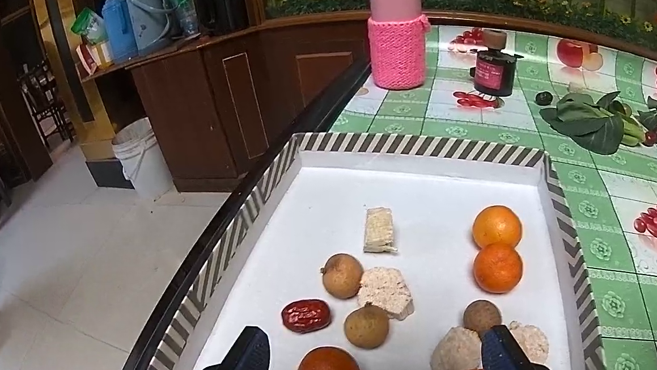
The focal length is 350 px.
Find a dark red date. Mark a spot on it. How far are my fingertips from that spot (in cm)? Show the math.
Where the fingertips would meet: pixel (374, 329), depth ≈ 13.1 cm
Dark red date: pixel (305, 315), depth ≈ 19.3 cm
Forward = object depth - fingertip depth = 19.3 - 13.1 = 6.2 cm
Right of the fingertips ≈ -3.9 cm
Down from the fingertips ≈ 0.9 cm
Total distance = sqrt(forward^2 + right^2 + down^2) = sqrt(6.2^2 + (-3.9)^2 + 0.9^2) = 7.4 cm
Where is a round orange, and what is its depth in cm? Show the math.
Pixel: (497, 264)
Opposite edges: (497, 243), (497, 293)
Span in pixels = 293 - 243 = 50 px
Actual span ≈ 3.0 cm
Distance = focal length * actual span / span in pixels = 350 * 3.0 / 50 = 21.0 cm
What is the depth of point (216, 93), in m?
1.224
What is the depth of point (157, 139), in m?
1.394
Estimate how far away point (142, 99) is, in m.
1.231
